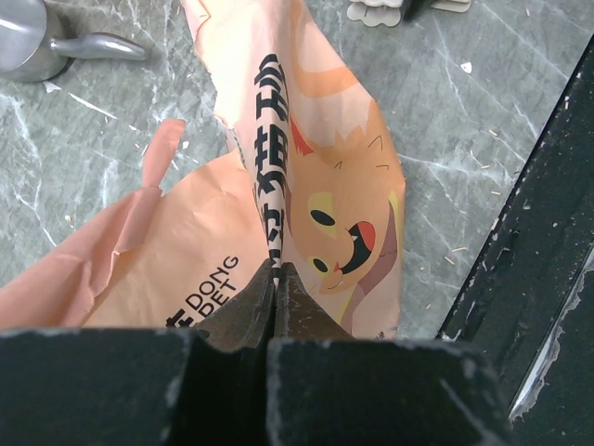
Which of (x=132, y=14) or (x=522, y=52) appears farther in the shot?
(x=132, y=14)

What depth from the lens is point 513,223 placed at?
0.876 ft

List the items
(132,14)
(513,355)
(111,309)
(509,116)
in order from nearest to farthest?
(111,309) < (513,355) < (509,116) < (132,14)

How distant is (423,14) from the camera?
305 mm

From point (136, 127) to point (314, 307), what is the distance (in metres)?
0.301

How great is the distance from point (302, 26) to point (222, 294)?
137 mm

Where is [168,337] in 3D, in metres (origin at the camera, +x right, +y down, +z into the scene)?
(-0.012, 0.011, 0.034)

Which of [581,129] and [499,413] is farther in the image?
[581,129]

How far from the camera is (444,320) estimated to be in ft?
0.871

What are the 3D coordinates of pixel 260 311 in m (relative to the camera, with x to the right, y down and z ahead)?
(-0.009, 0.022, 0.091)

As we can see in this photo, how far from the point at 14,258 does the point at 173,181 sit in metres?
0.167

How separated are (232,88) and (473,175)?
0.681 feet

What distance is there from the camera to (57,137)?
344mm

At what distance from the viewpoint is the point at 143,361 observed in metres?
0.032

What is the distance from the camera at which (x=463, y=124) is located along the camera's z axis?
286 millimetres

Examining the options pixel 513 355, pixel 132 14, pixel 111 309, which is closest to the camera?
pixel 111 309

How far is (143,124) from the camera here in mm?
331

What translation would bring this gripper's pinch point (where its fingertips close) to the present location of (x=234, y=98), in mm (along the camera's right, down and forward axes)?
(-20, -71, 2)

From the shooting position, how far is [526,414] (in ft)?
0.799

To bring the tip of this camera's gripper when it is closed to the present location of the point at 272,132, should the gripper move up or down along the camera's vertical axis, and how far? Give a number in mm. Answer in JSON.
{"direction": "up", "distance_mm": 51}

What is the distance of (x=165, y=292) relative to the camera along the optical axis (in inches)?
5.83

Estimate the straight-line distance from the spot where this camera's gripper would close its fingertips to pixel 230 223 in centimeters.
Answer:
3.7

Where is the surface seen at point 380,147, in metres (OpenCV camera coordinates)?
(0.046, -0.043, 0.199)

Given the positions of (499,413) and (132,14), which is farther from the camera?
(132,14)

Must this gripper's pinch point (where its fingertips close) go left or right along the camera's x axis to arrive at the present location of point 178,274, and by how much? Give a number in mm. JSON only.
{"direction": "left", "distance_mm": 43}

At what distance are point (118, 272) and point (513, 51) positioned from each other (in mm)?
326

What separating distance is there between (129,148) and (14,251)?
14.3cm
